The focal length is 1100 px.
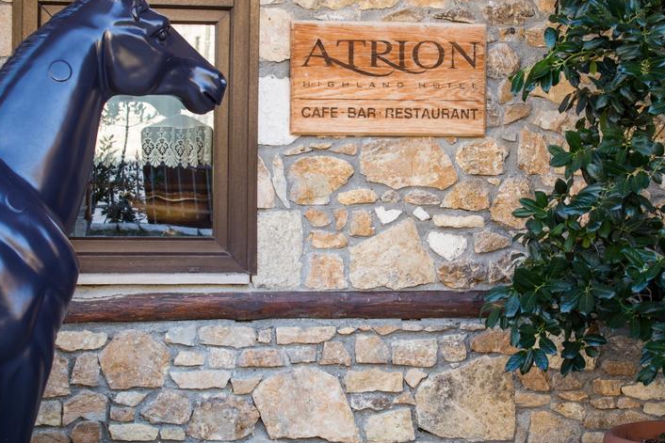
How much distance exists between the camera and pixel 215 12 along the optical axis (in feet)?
14.8

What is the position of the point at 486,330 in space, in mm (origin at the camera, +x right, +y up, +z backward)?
(621, -441, -4416)

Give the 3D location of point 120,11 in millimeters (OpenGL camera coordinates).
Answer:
(-604, 598, -3142)

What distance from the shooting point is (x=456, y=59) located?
4444mm

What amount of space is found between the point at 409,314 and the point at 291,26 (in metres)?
1.25

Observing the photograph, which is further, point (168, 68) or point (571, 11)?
point (571, 11)

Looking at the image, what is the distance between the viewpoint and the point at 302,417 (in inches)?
172

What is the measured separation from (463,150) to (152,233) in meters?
1.32

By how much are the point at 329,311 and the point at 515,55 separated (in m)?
1.29

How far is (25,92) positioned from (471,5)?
2.07 metres

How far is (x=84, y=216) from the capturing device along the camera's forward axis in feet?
14.9

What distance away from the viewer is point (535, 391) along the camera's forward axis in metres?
4.43

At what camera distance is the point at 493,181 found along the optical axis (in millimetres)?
4456

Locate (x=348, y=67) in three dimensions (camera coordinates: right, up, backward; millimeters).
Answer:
(63, 624, -4427)

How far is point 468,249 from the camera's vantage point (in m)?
4.46

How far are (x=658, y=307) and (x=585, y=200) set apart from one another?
17.8 inches

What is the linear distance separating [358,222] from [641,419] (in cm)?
141

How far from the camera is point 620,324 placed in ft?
12.5

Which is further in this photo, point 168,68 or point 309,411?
point 309,411

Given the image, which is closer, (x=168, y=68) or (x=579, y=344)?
(x=168, y=68)

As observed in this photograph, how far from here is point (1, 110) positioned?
9.85 ft
